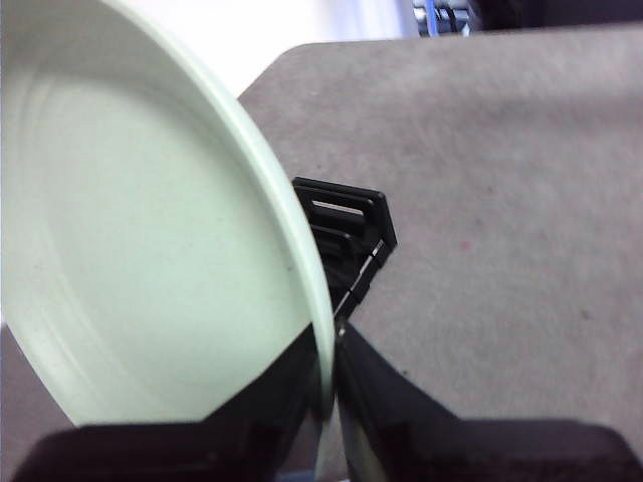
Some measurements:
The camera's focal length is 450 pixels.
Need the closer of point (279, 230) and the pale green plate at (151, 251) to the camera.
1. point (279, 230) 2. the pale green plate at (151, 251)
1. point (279, 230)
what is distance of point (520, 90) to the camera
1. 129 cm 2. 64 cm
2. 64 cm
What is the distance between the camera and point (178, 354)?
1. 25 cm 2. 38 cm 3. 11 cm 4. 17 cm
4. 17 cm
I want to know how far point (616, 46) is from the camera.
1. 122 cm 2. 65 cm 3. 229 cm 4. 34 cm
2. 65 cm
How far from the camera would you say point (348, 438) is?
1. 10 cm 2. 6 cm
1. 10 cm
